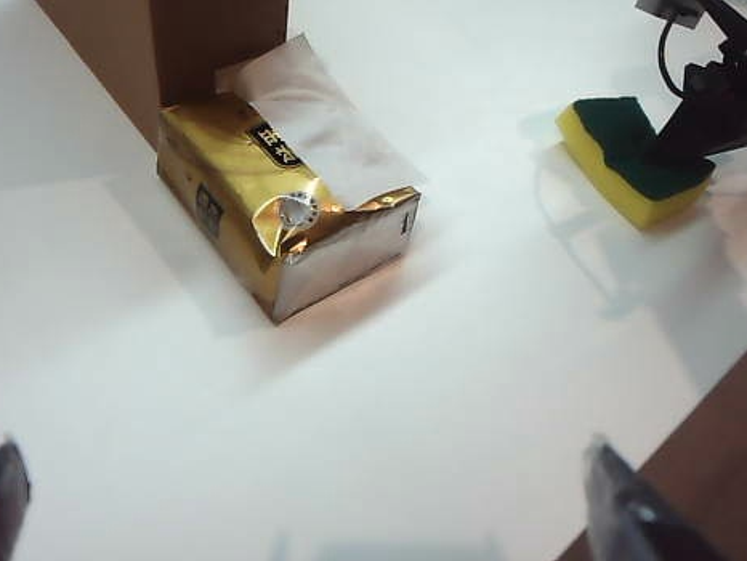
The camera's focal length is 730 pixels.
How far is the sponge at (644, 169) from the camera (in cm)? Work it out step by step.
Actual size ≈ 11.0 cm
Endpoints: (570, 108), (688, 206)
Size in the image = sqrt((688 - 570)^2 + (206 - 108)^2) = 153 px
Distance from the camera = focal length * actual size / size in the image = 730 * 11.0 / 153 = 52.5 cm
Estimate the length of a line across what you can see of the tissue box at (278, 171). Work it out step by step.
Actual size ≈ 13.8 cm
Endpoints: (220, 95), (359, 277)
Size in the image = sqrt((359 - 220)^2 + (277 - 95)^2) = 229 px
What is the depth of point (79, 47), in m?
0.531
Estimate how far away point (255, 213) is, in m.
0.389
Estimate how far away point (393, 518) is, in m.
0.342
